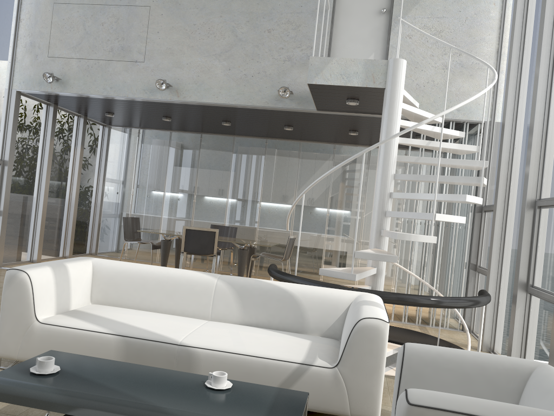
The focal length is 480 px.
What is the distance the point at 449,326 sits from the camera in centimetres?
635

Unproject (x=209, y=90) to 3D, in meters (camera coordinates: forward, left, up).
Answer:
(6.73, 0.95, 1.64)

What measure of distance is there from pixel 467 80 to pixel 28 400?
19.5 feet

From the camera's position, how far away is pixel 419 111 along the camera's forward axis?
5449mm

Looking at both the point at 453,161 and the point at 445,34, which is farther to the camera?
the point at 445,34

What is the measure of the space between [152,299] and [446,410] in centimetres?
273

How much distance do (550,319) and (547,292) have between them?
22 centimetres

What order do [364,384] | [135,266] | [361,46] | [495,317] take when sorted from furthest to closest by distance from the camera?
[361,46], [495,317], [135,266], [364,384]

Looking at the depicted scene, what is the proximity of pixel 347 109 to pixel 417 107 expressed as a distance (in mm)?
883

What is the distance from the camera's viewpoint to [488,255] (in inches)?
226

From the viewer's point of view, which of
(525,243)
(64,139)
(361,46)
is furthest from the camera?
(64,139)

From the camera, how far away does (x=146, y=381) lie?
2313 mm

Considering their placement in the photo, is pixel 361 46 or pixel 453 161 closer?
pixel 453 161

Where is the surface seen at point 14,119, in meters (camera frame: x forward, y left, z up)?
(7.25, 3.97, 1.34)

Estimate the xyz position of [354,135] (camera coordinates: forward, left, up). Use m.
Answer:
(8.12, -1.30, 1.22)

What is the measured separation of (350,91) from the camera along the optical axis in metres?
5.38

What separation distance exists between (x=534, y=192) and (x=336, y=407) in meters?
2.76

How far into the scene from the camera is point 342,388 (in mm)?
2876

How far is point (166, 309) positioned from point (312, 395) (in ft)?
4.75

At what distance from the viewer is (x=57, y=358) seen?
249cm

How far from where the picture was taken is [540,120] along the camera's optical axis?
4.31 metres

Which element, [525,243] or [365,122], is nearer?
[525,243]

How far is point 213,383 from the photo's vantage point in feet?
7.58
